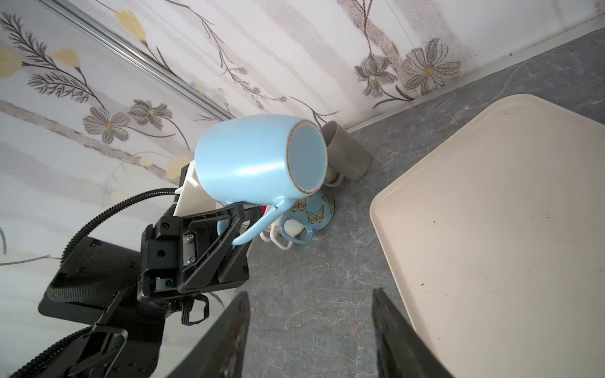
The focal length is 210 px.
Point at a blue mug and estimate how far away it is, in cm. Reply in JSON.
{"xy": [261, 156], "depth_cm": 15.4}
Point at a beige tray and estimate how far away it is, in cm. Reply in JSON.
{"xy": [488, 221], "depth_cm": 26.1}
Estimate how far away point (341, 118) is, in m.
0.622
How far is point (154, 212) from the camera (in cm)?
64.2
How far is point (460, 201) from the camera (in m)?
0.296
